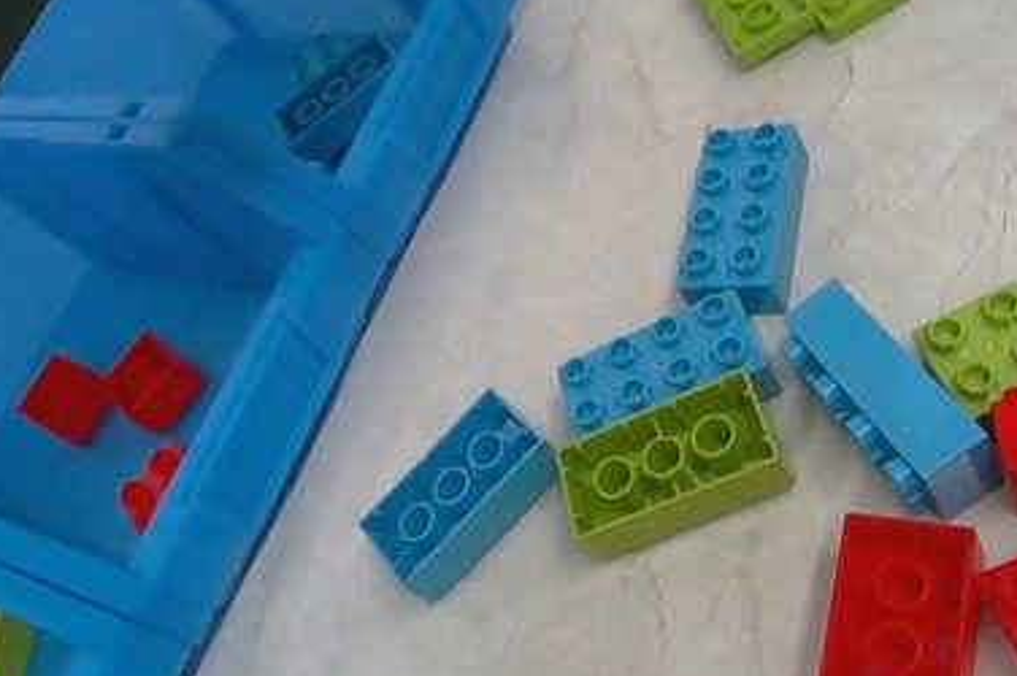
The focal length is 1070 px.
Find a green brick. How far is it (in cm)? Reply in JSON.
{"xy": [699, 458], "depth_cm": 31.4}
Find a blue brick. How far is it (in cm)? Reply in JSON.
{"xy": [872, 385], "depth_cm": 28.1}
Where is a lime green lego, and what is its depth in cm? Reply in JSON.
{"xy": [994, 344], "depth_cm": 28.2}
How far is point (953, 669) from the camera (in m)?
0.245
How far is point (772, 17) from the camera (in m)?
0.395
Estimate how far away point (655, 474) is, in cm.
31.0
